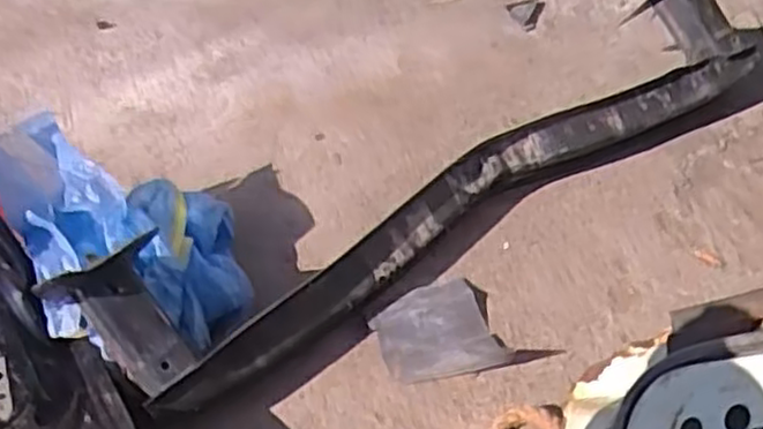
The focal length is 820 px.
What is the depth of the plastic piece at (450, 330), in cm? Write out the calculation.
Opposite edges: (381, 356), (486, 314)
Real size ≈ 14.5 cm
Size in the image = √((486 - 381)² + (356 - 314)²) = 113 px
Depth = focal length × real size / size in the image = 820 × 14.5 / 113 = 105.2 cm
